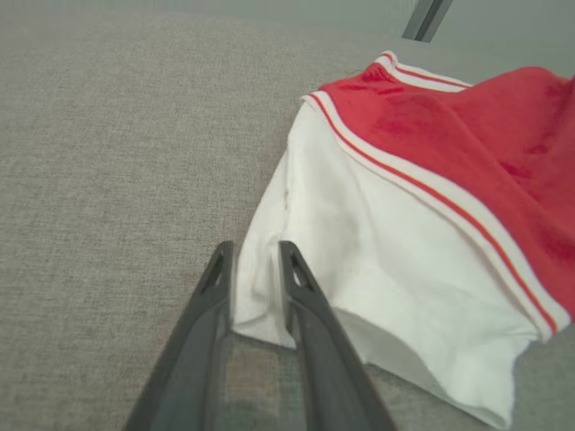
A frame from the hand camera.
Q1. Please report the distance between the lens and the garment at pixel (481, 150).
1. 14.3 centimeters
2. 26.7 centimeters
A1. 1

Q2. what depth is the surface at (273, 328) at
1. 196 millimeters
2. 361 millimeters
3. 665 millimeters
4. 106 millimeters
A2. 4

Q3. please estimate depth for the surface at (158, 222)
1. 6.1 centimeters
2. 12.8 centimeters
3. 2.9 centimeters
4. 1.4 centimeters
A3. 2

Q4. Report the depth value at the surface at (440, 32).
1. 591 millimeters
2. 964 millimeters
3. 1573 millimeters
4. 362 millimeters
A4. 1

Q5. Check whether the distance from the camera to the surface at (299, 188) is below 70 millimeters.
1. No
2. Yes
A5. 1

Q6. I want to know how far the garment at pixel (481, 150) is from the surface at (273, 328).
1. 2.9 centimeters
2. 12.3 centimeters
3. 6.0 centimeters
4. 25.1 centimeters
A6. 2

